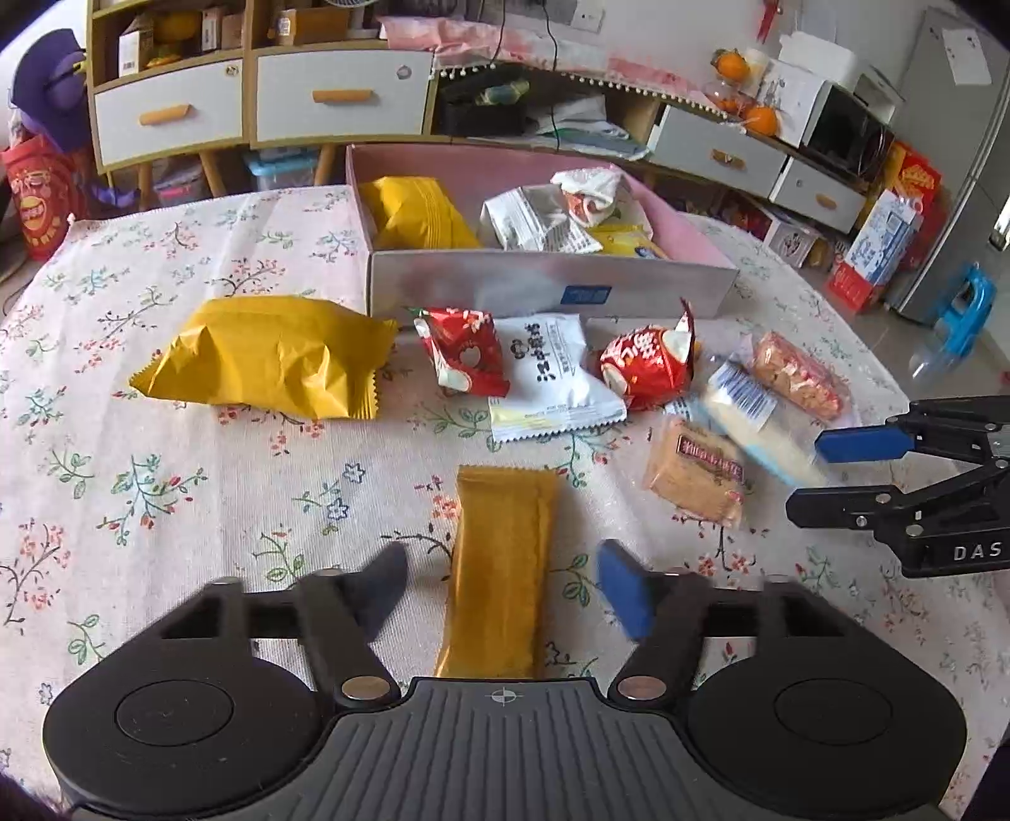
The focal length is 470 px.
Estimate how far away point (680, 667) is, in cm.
6.5
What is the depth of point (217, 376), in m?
0.177
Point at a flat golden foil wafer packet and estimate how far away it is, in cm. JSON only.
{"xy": [499, 569], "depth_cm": 15.5}
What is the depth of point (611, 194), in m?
0.323
